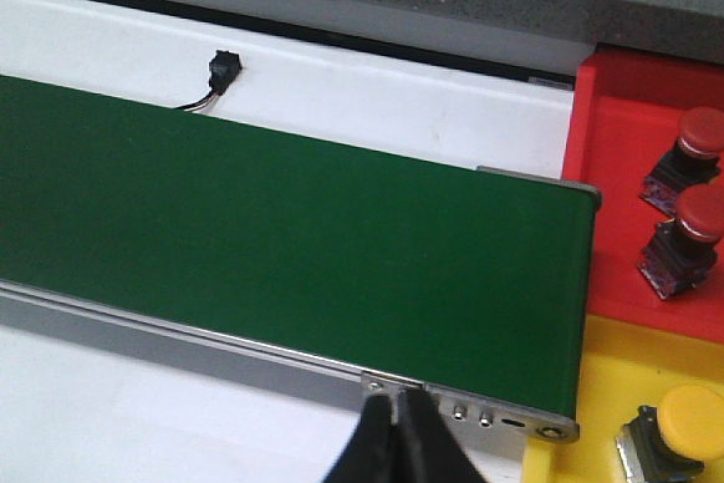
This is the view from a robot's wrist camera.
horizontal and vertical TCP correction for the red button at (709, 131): right: 20 cm, up: 2 cm
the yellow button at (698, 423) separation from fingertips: 23 cm
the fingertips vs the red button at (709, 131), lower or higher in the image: lower
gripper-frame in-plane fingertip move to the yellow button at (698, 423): right: 14 cm, down: 10 cm
